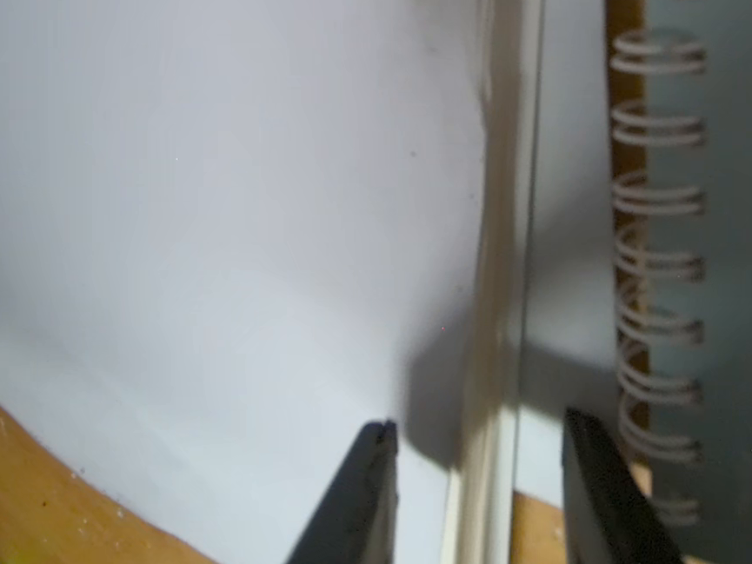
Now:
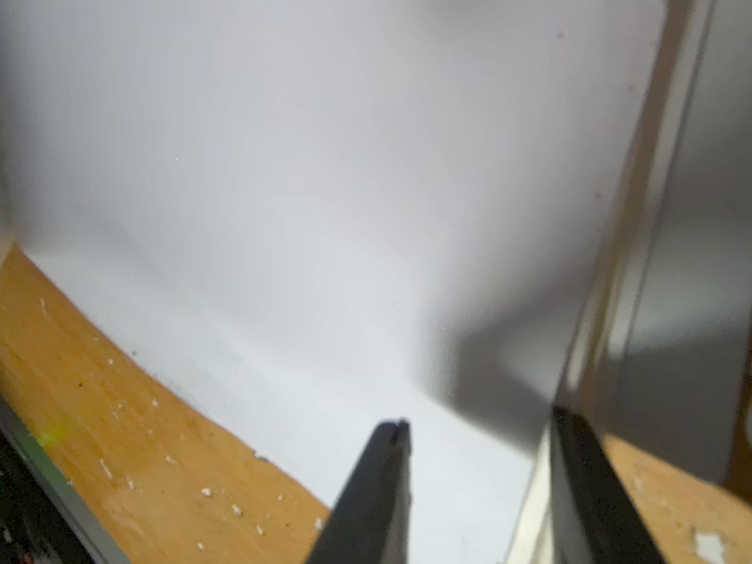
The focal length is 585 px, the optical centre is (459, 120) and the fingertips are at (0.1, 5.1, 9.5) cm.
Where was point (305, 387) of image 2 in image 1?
[251, 478]
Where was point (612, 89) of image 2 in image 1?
[458, 196]
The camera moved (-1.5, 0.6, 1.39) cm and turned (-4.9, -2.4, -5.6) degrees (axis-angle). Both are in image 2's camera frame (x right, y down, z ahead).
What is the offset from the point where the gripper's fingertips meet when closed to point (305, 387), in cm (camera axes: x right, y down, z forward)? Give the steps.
Same point in image 1: (251, 478)
Lens distortion: small
With the camera's turn undone = (251, 478) rotated by (4.9, 2.4, 5.6) degrees = (257, 389)
Shift in x = 257 − 305 = -48 px
Pixels from centre = 257 − 459 = -202 px
Depth = (focal length × move right − pixels from centre × move ahead) / shift = (585 × (-1.5) − (-202) × 1.39) / (-48) = (-877.5 − (-280.78)) / (-48) = -596.72 / (-48) = 12.4 cm
Right of the camera ≈ -3.3 cm
Down from the camera ≈ 5.3 cm
From the fingertips = (right, down, depth) − fingertips = (-3.3, 5.3, 12.4) − (0.1, 5.1, 9.5) = (-3.4, 0.2, 2.9) cm
If I closed now, would that point be between the fingertips? no
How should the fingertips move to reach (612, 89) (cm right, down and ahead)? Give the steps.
Same point in image 1: (458, 196)
Lens distortion: small
With the camera's turn undone = (458, 196) rotated by (4.9, 2.4, 5.6) degrees = (477, 146)
Shift in x = 477 − 612 = -135 px
Pixels from centre = 477 − 459 = 18 px
Depth = (focal length × move right − pixels from centre × move ahead) / shift = (585 × (-1.5) − 18 × 1.39) / (-135) = (-877.5 − 25.02) / (-135) = -902.52 / (-135) = 6.7 cm
Right of the camera = (x − centre x) × depth / focal length = (612 − 459) × 6.7 / 585 = 1.8 cm
Down from the camera = (y − centre y) × depth / focal length = (89 − 120) × 6.7 / 585 = -0.4 cm
From the fingertips = (right, down, depth) − fingertips = (1.8, -0.4, 6.7) − (0.1, 5.1, 9.5) = (1.7, -5.5, -2.8) cm
If I closed now, would that point be between the fingertips? no
